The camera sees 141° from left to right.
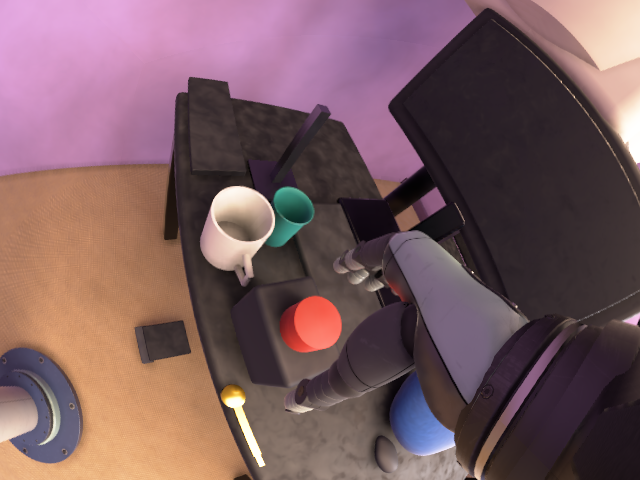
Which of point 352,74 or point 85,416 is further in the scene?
point 352,74

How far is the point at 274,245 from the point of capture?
49.6 centimetres

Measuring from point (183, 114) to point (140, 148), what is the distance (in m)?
0.827

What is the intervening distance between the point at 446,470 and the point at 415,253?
2.493 feet

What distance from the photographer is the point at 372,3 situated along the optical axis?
763 mm

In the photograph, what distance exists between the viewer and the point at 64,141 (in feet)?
2.480

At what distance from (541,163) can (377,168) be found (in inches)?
74.75

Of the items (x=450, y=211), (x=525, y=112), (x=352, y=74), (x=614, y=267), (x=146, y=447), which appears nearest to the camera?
(x=614, y=267)

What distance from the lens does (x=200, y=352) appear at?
96.3cm

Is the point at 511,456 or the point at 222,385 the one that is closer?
the point at 511,456

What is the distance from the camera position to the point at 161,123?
1004 mm

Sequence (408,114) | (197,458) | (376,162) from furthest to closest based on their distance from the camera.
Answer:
(376,162)
(197,458)
(408,114)

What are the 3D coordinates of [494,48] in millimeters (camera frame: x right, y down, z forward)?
(346, -380, 335)

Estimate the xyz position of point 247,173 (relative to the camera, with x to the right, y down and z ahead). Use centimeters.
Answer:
(-16.1, -14.8, 55.1)

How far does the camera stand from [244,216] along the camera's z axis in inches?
17.70

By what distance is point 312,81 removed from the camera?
1.120 meters

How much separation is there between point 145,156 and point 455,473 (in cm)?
185.4

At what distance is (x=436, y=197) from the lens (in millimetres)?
2301

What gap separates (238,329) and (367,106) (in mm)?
1453

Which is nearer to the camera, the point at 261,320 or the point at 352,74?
the point at 261,320

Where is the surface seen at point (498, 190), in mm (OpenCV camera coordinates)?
(328, -91, 395)

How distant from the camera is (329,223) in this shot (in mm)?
587

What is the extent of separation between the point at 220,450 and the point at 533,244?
1.258 metres
